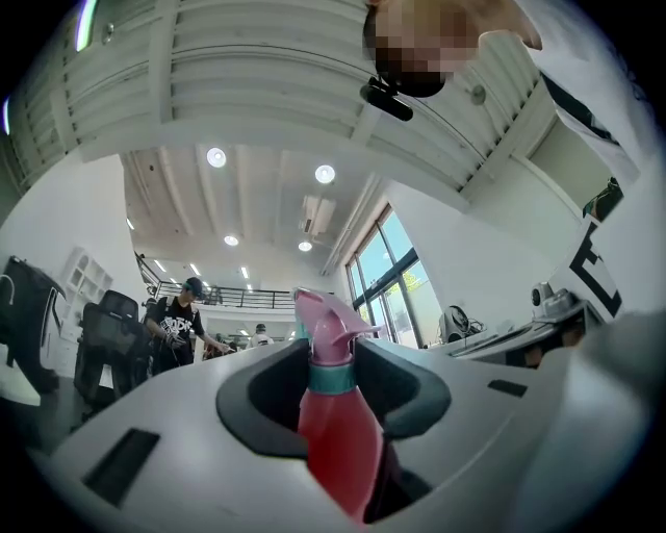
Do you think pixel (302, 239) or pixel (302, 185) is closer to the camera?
pixel (302, 185)

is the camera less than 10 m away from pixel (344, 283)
yes

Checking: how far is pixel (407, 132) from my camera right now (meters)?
approximately 1.30 m

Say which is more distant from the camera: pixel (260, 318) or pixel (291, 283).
pixel (291, 283)

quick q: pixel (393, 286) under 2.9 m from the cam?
no

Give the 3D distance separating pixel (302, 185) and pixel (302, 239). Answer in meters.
approximately 2.53 m

